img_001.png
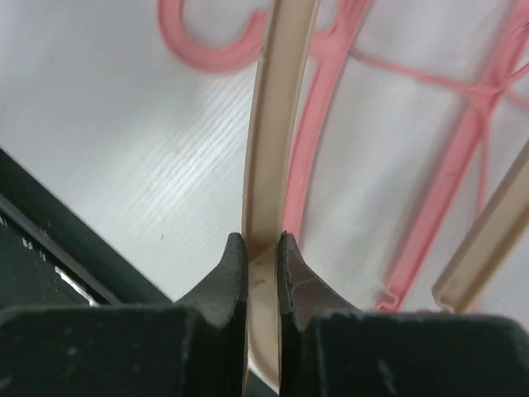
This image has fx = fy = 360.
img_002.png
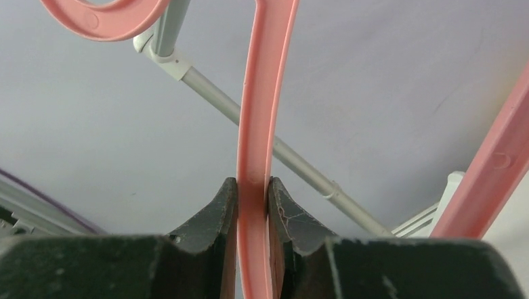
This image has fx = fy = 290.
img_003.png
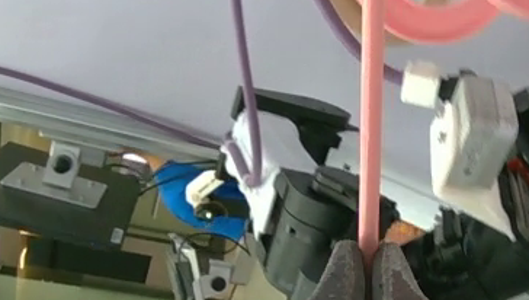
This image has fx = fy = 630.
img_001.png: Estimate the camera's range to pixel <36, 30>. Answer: approx. 25.4 centimetres
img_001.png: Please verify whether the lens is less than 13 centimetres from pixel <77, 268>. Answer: no
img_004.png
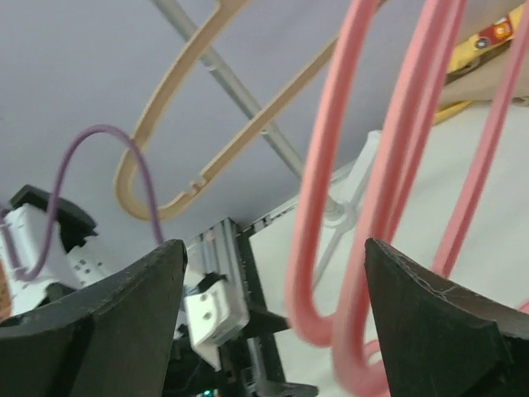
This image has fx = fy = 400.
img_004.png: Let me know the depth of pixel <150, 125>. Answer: approx. 35.6 centimetres
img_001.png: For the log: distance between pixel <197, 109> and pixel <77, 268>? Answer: approx. 15.5 centimetres
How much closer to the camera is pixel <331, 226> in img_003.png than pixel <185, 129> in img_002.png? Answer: 14.4 centimetres
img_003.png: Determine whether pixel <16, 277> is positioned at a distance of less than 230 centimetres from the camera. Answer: no
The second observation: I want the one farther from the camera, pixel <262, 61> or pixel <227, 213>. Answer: pixel <262, 61>
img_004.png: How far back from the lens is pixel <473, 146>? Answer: approx. 64.1 centimetres
